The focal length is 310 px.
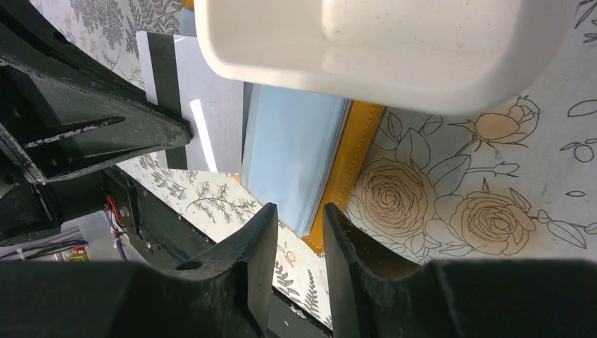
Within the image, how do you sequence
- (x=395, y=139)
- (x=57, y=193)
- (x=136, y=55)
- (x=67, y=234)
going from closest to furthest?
(x=395, y=139)
(x=136, y=55)
(x=57, y=193)
(x=67, y=234)

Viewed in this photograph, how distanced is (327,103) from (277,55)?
0.040 metres

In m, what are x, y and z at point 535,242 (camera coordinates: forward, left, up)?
(0.109, -0.085, -0.025)

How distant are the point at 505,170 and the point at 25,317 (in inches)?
5.09

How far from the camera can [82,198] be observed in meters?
0.398

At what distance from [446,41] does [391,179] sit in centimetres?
6.0

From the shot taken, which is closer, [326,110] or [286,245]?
[326,110]

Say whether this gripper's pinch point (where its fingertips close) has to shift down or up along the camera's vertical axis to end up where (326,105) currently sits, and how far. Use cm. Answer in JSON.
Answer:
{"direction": "up", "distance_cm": 4.8}

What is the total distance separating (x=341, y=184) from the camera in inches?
5.94

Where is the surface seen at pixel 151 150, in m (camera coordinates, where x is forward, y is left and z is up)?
(0.180, 0.089, 0.013)

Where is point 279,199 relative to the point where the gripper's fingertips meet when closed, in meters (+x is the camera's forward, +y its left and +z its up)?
(0.029, 0.012, 0.002)

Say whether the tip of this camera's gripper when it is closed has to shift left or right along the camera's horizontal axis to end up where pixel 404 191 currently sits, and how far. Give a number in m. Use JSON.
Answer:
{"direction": "right", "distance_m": 0.047}

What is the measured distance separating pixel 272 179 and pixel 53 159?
0.399ft

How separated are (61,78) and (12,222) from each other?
0.289m

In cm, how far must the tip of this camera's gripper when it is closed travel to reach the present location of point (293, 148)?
3.3

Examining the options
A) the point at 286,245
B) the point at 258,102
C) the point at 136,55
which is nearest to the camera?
the point at 258,102

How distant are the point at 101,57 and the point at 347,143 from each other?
0.326 metres

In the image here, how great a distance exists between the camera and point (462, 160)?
118 millimetres

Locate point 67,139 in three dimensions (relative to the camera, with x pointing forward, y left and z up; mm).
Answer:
(168, 131, 18)

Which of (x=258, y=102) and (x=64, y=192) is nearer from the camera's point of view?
(x=258, y=102)

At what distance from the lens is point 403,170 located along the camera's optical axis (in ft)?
0.443

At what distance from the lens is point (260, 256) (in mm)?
91

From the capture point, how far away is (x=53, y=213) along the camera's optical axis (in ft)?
1.230

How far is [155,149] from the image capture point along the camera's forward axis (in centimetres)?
18.1

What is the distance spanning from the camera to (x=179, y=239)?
12.77 inches

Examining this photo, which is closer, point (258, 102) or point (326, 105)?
point (326, 105)

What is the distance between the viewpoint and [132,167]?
36.0cm
